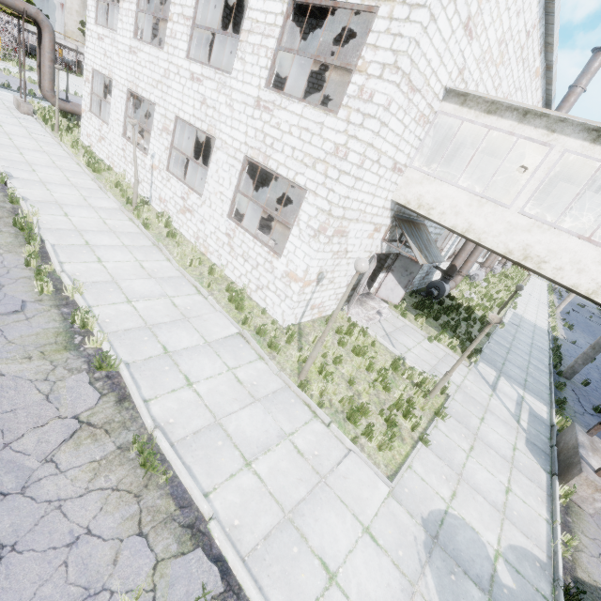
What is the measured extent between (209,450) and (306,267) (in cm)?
512

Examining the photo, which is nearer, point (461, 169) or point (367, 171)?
point (367, 171)

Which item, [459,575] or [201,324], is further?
[201,324]

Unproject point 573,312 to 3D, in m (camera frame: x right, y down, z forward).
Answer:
(34.58, 1.49, 38.09)

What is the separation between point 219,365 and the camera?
6.94 m

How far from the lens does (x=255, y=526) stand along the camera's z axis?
4496 millimetres

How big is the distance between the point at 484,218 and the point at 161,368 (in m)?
8.65

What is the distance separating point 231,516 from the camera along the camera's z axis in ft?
14.7

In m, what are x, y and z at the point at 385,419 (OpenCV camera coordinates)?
(2.11, 2.95, 7.47)

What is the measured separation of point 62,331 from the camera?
6059mm

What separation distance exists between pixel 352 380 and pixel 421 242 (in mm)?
5912

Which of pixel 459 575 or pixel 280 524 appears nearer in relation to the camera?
pixel 280 524

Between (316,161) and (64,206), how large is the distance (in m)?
8.99

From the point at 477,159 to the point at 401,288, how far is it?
6295 millimetres

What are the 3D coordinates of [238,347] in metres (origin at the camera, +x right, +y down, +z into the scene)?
(-1.58, 1.22, 7.72)

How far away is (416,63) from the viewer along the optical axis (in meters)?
6.53

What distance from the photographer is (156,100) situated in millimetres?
12258

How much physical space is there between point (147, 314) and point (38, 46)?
70.4 ft

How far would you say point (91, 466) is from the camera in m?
4.33

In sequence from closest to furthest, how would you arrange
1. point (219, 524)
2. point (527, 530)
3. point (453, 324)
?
point (219, 524) < point (527, 530) < point (453, 324)

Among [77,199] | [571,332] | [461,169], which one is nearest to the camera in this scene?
[77,199]

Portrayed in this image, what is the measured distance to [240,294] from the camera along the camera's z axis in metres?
9.40

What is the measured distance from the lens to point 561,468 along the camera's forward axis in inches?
333
